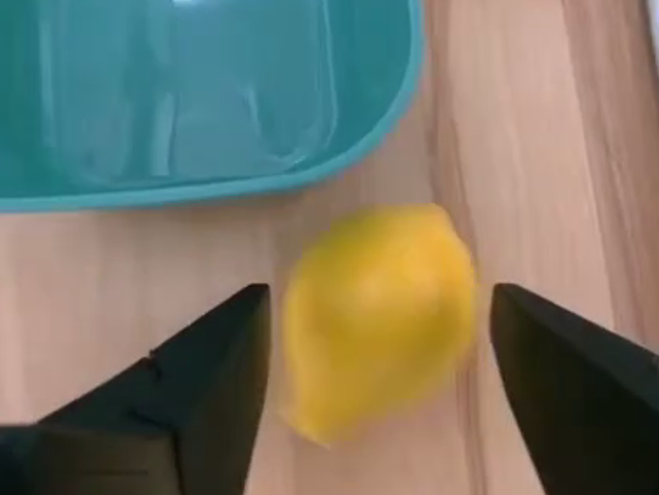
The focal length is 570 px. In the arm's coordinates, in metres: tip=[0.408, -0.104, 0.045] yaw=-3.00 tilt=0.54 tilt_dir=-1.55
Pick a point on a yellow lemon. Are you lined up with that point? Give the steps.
Yellow lemon: pixel (378, 298)
Going straight down, the gripper lands at: (384, 315)
Offset right in the image ≈ -0.002 m
Offset up in the image ≈ 0.003 m
Image right, in the arm's axes = (cos(yaw), sin(yaw)) = (cos(-3.00), sin(-3.00)) = (-0.990, -0.141)
Image up, in the arm's axes = (-sin(yaw), cos(yaw)) = (0.141, -0.990)
Move = offset right × image right + offset up × image up = -0.002 × (-0.990, -0.141) + 0.003 × (0.141, -0.990) = (0.002, -0.003) m
New position = tip + move = (0.408, -0.104) + (0.002, -0.003) = (0.410, -0.107) m
Distance to move = √(0.002² + (-0.003)²) = 0.004 m
Lined up (within 0.02 m)? 0.004 < 0.02, so yes
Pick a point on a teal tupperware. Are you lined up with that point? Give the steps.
Teal tupperware: pixel (177, 44)
Going straight down, the gripper lands at: (384, 315)
Offset right in the image ≈ -0.053 m
Offset up in the image ≈ 0.076 m
Image right, in the arm's axes = (cos(yaw), sin(yaw)) = (cos(-3.00), sin(-3.00)) = (-0.990, -0.141)
Image up, in the arm's axes = (-sin(yaw), cos(yaw)) = (0.141, -0.990)
Move = offset right × image right + offset up × image up = -0.053 × (-0.990, -0.141) + 0.076 × (0.141, -0.990) = (0.063, -0.068) m
New position = tip + move = (0.408, -0.104) + (0.063, -0.068) = (0.471, -0.172) m
Distance to move = √(0.063² + (-0.068)²) = 0.093 m
Lined up (within 0.02 m)? 0.093 ≥ 0.02, so no
